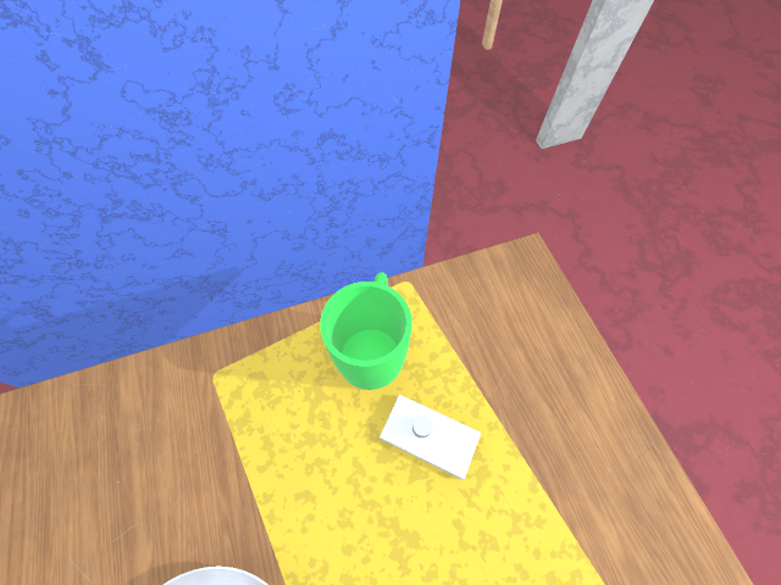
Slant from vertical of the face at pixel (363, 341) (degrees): 90
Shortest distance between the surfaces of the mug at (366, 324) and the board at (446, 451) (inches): 0.6
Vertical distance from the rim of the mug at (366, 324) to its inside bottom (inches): 3.8
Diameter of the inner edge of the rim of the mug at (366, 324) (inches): 2.8
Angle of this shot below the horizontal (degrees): 63
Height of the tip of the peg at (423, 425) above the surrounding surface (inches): 0.7
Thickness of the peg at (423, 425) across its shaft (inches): 0.8
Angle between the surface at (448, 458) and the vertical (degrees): 90
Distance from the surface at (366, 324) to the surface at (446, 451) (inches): 6.1
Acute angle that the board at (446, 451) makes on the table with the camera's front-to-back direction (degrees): 65
